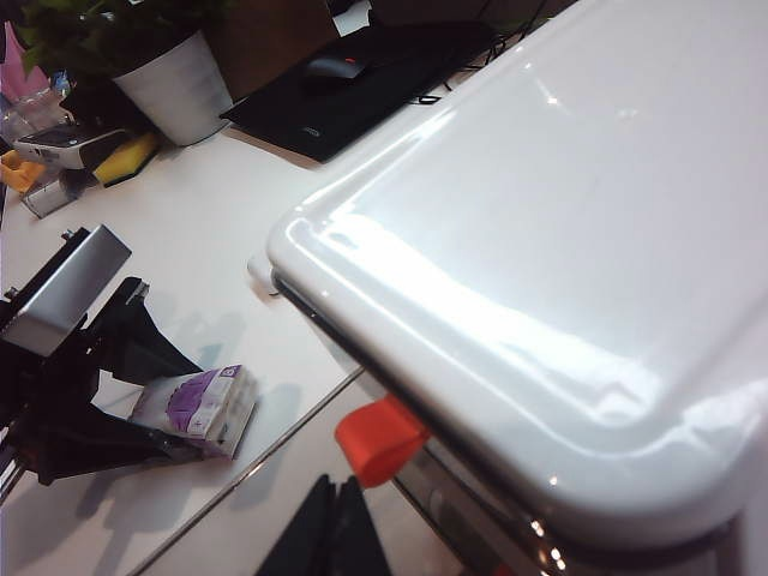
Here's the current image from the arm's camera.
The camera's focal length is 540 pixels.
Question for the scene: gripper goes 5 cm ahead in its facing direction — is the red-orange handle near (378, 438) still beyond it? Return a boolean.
false

